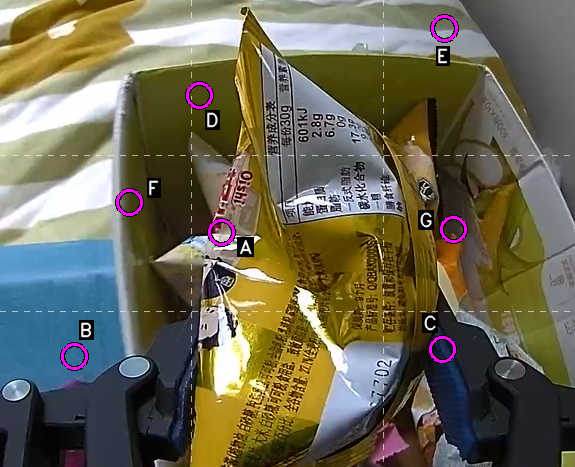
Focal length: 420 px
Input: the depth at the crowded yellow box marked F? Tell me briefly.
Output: Close to 18.7 cm.
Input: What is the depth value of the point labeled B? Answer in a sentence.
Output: That's 25.7 cm.
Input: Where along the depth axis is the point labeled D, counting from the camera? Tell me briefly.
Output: 22.0 cm, roughly.
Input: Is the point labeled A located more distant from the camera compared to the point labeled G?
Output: no
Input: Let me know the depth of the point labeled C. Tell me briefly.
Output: Roughly 8.6 cm from the viewpoint.
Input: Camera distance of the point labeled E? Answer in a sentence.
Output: I'd estimate 69.7 cm.
